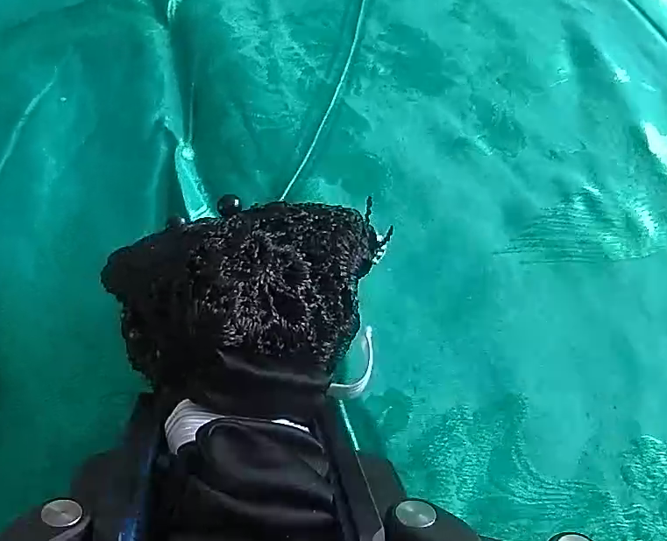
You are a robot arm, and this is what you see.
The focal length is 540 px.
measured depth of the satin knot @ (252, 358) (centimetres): 10.7
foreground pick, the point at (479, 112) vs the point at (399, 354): point at (399, 354)
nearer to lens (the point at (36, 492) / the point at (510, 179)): point at (36, 492)
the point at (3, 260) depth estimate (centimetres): 17.0
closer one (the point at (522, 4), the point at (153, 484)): point at (153, 484)
